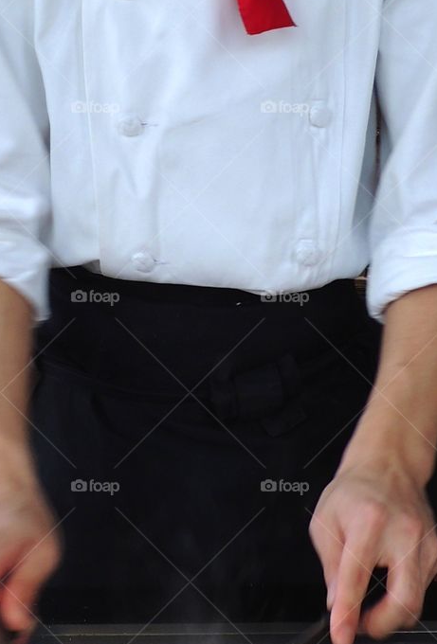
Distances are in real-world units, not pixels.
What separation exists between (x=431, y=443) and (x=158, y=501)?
1.64 feet

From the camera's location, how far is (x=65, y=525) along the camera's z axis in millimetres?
1700

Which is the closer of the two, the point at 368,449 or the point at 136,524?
the point at 368,449

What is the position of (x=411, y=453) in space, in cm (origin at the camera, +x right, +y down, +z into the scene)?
(20, 14, 129)

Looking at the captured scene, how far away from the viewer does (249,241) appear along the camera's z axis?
158 cm

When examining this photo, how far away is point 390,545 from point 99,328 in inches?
25.7

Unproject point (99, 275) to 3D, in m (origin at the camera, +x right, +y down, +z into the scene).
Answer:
(-0.16, -0.06, 1.65)

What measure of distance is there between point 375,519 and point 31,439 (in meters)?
0.72

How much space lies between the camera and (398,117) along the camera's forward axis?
1.64 meters

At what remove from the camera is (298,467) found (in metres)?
1.69

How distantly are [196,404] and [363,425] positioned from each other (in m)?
0.38

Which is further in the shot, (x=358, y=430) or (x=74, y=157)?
(x=74, y=157)

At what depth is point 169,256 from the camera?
158cm

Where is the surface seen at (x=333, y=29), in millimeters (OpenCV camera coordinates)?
(150, -379, 1635)

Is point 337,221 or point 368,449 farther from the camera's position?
point 337,221

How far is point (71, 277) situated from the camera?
1641 millimetres

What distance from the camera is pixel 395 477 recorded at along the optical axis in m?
1.24

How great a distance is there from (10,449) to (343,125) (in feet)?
2.18

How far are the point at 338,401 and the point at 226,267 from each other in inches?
11.0

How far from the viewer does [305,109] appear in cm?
160

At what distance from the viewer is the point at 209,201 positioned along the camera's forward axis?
5.19ft
